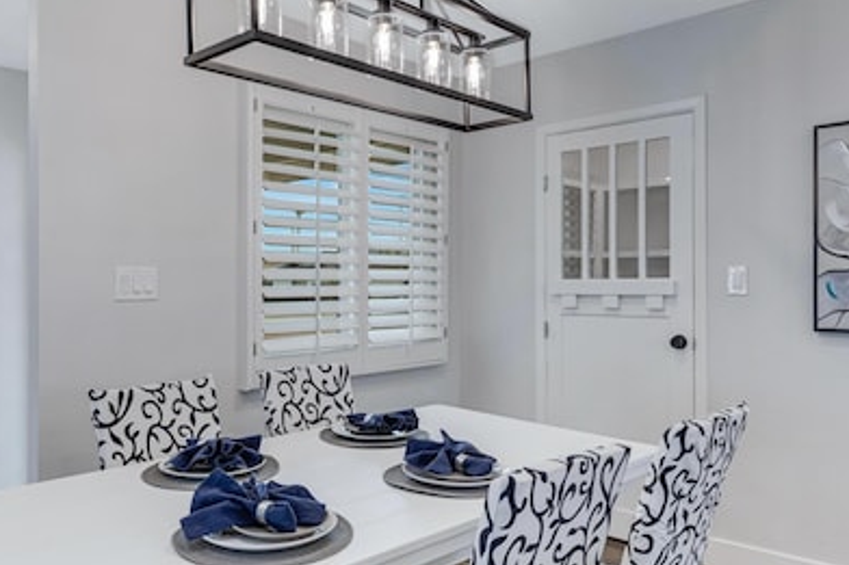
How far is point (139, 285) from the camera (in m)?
2.791
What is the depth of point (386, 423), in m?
2.328
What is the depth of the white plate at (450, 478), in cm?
178.1
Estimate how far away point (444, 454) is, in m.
1.843
